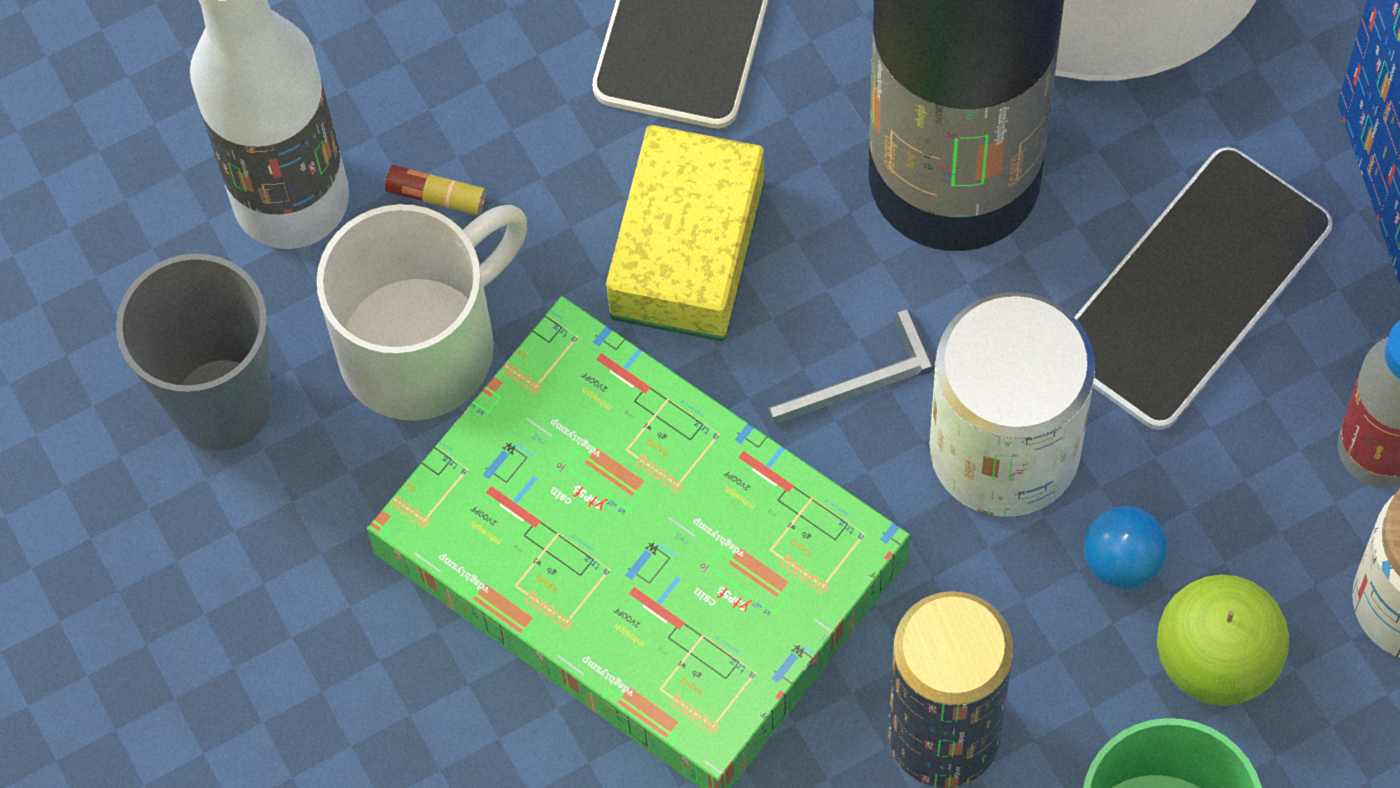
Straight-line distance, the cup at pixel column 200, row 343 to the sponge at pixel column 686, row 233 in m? 0.25 m
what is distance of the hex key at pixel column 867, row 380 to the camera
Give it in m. 1.84 m
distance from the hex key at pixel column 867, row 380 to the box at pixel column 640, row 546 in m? 0.15 m
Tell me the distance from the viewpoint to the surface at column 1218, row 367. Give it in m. 1.84 m
